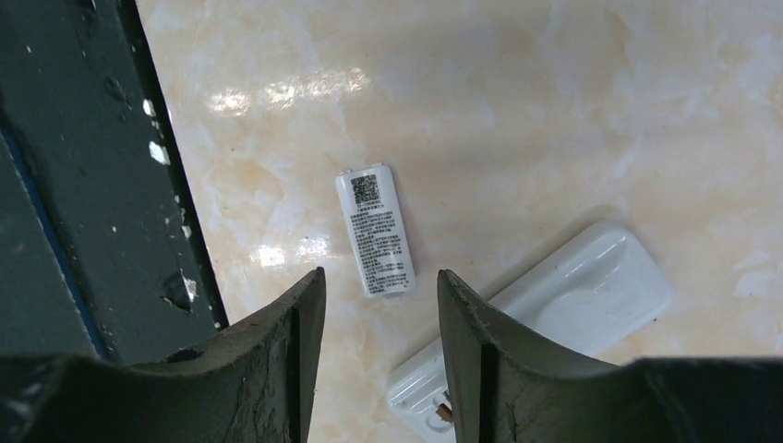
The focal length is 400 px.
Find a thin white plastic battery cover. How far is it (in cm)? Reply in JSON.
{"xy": [366, 186], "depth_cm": 16.9}
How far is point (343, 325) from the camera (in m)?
0.193
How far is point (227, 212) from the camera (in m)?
0.176
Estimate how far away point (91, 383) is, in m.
0.036
